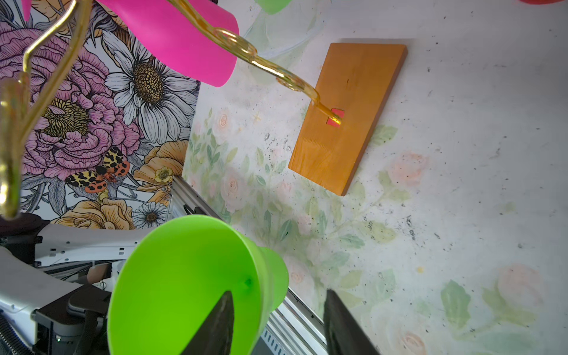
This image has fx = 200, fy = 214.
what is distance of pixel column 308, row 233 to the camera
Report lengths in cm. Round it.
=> About 38 centimetres from the camera.
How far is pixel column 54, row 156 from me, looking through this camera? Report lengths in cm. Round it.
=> 53 centimetres.
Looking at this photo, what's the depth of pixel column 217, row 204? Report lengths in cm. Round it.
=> About 58 centimetres.
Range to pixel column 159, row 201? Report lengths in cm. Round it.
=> Approximately 77 centimetres.
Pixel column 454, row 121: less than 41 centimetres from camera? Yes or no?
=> Yes
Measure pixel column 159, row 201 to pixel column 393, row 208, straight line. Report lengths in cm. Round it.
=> Best guess: 79 centimetres.
